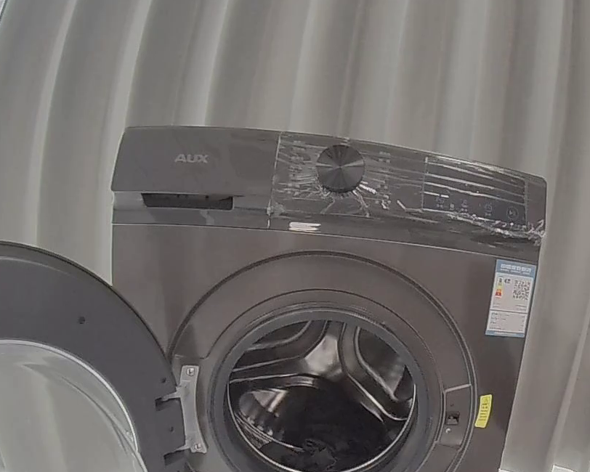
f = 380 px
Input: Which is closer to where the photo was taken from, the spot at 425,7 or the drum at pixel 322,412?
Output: The drum at pixel 322,412.
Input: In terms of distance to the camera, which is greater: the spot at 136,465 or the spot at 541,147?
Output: The spot at 541,147.
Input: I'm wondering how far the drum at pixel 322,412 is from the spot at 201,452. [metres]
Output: 0.310 metres.
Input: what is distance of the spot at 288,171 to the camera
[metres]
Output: 0.486 metres.
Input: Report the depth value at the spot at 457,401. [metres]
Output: 0.469 metres.
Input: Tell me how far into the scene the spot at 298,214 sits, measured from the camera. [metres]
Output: 0.484 metres.
